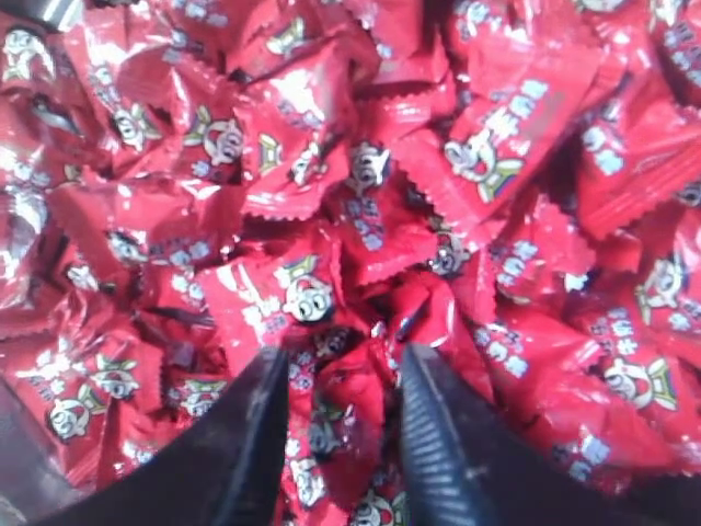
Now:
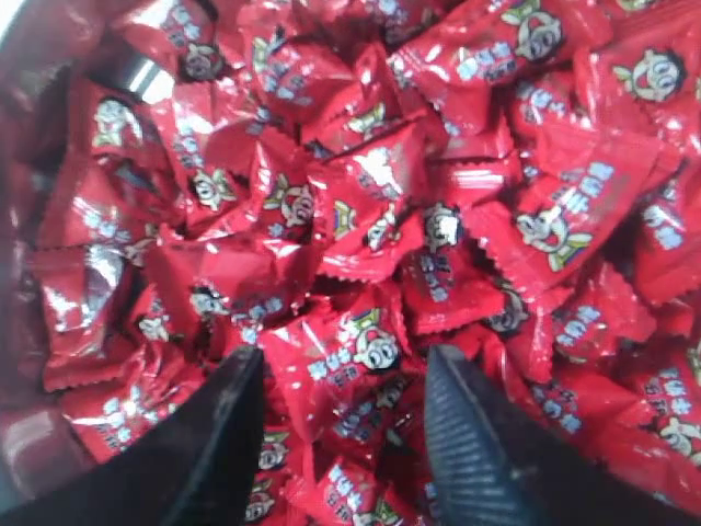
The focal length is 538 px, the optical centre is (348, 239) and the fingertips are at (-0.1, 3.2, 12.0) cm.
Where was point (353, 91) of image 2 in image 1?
[269, 6]
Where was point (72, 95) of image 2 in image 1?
out of view
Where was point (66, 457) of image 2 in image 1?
[8, 412]
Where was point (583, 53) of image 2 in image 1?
out of view
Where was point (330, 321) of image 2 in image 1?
[263, 268]
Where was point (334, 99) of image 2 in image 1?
[251, 16]
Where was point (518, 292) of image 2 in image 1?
[452, 228]
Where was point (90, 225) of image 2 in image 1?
[5, 167]
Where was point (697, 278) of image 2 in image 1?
[640, 206]
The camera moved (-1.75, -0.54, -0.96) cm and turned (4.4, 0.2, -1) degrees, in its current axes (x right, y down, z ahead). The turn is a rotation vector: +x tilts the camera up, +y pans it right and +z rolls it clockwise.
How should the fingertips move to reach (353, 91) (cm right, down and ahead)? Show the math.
Same point in image 1: (269, 6)
Lens distortion: small
Without the rotation = (269, 6) rotated by (-4.4, -0.2, 1) degrees = (273, 52)
Shift in x = 273 − 353 = -80 px
Pixels from centre = 273 − 348 = -75 px
Depth = (focal length × move right − pixels from centre × move ahead) / shift = (538 × (-1.75) − (-75) × (-0.96)) / (-80) = (-941.5 − 72) / (-80) = -1013.5 / (-80) = 12.7 cm
Right of the camera = (x − centre x) × depth / focal length = (353 − 348) × 12.7 / 538 = 0.1 cm
Down from the camera = (y − centre y) × depth / focal length = (91 − 239) × 12.7 / 538 = -3.5 cm
From the fingertips = (right, down, depth) − fingertips = (0.1, -3.5, 12.7) − (-0.1, 3.2, 12.0) = (0.2, -6.7, 0.7) cm
Would closing now pinch that exact spot? no
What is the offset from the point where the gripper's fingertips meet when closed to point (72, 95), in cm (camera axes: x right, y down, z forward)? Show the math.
Same point in image 1: out of view, so can't triangulate
Depth ≈ 15.3 cm
Right of the camera = (x − centre x) × depth / focal length = (72 − 348) × 15.3 / 538 = -7.8 cm
Down from the camera = (y − centre y) × depth / focal length = (95 − 239) × 15.3 / 538 = -4.1 cm
From the fingertips = (right, down, depth) − fingertips = (-7.8, -4.1, 15.3) − (-0.1, 3.2, 12.0) = (-7.7, -7.3, 3.3) cm
Would closing now pinch that exact spot? no
